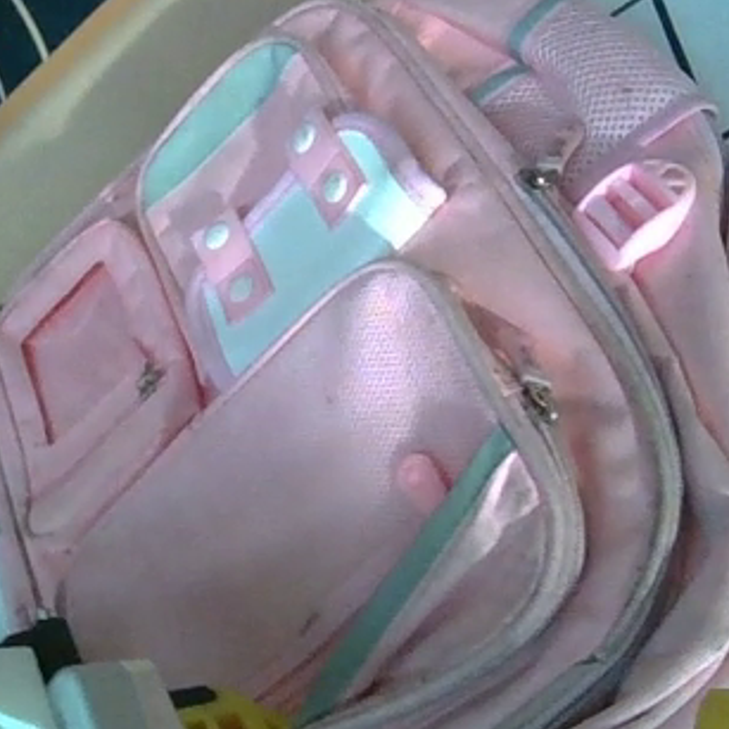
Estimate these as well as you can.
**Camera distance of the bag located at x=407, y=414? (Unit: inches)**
about 12.3 in

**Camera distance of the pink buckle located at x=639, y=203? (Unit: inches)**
about 11.4 in

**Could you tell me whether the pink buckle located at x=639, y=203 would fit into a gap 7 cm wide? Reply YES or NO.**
YES

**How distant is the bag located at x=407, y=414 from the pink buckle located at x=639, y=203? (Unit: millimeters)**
about 98 mm

